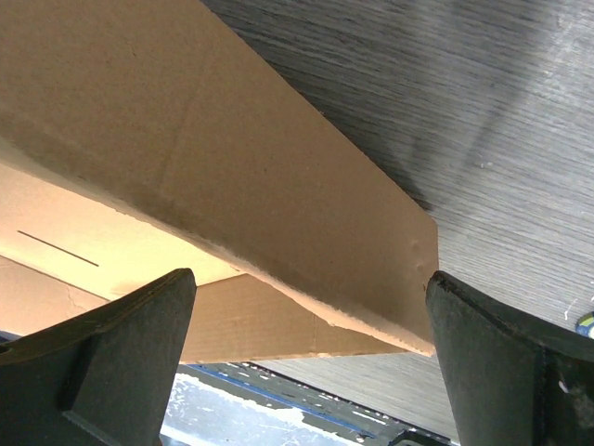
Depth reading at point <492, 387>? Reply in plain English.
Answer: The camera is 3.6 inches from point <492, 387>.
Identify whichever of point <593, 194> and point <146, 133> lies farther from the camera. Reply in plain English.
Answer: Point <593, 194> is further.
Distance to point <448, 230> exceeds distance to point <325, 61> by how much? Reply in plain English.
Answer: That's about 1.6 inches.
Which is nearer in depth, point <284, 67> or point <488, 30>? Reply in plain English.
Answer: Point <488, 30>.
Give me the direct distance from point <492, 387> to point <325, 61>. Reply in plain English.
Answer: roughly 5.0 inches
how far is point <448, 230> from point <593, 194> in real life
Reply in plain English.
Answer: I'd say 2.5 inches.
